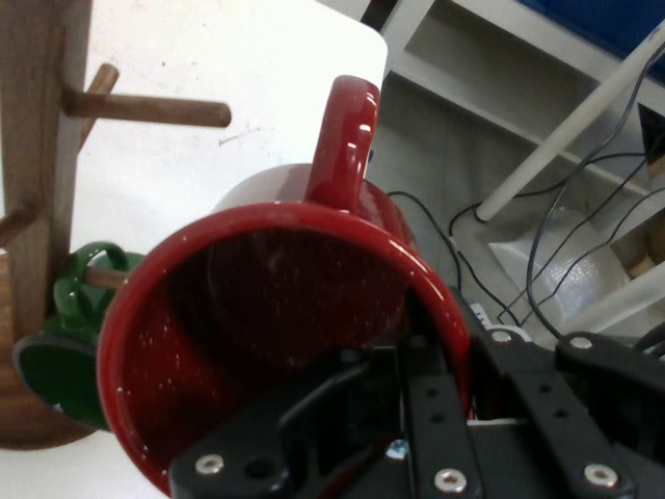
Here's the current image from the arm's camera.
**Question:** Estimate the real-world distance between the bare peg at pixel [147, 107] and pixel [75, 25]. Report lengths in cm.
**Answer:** ~3.6 cm.

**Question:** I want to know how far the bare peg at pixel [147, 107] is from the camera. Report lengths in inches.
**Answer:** ~9.4 in.

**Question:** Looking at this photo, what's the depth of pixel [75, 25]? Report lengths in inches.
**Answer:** ~8.6 in.

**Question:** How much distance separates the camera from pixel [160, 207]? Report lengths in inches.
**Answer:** ~21.0 in.

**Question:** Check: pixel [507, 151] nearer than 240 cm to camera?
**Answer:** Yes.

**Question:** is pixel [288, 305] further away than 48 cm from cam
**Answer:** No.

